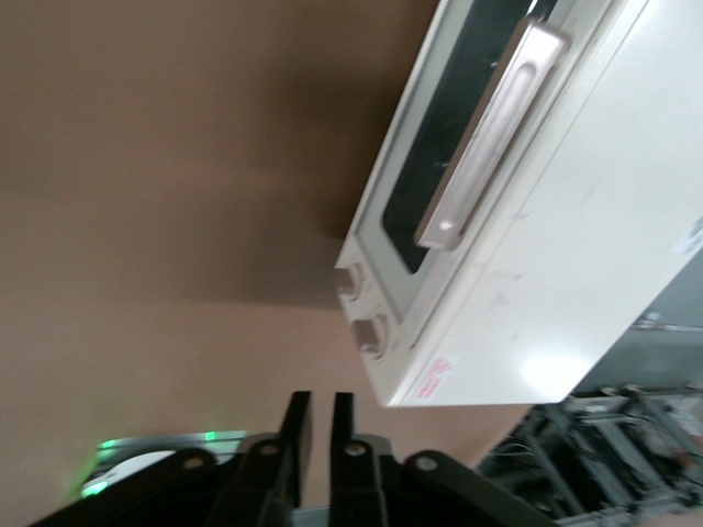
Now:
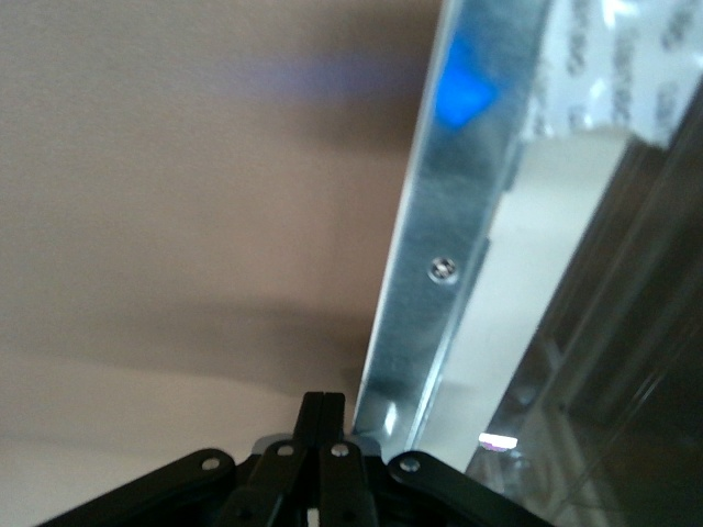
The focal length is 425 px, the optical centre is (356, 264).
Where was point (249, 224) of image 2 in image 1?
out of view
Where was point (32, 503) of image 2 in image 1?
out of view
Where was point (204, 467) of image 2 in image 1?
on the gripper
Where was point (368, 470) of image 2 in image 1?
on the gripper
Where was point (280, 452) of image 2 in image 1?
on the gripper
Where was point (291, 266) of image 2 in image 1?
out of view
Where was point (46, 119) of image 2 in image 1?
out of view
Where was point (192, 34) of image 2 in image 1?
out of view
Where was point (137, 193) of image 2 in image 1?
out of view
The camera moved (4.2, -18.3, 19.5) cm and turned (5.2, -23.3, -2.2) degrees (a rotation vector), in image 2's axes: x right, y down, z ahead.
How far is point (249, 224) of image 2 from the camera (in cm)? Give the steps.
In image 1: out of view, so can't triangulate
Estimated depth ≈ 13.5 cm
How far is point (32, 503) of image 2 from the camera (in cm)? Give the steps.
In image 1: out of view, so can't triangulate
Estimated depth ≈ 23.4 cm
